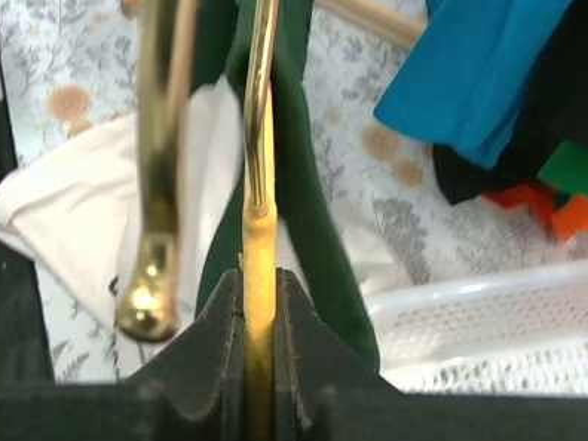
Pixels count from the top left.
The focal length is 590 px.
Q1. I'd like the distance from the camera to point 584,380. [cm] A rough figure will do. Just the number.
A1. 50

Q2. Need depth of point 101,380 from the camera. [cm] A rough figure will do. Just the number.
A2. 47

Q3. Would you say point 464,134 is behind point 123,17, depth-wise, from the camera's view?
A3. no

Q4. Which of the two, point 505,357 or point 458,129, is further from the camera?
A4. point 505,357

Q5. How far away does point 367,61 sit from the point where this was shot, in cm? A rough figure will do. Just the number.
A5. 62

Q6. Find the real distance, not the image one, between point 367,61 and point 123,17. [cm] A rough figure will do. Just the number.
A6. 26

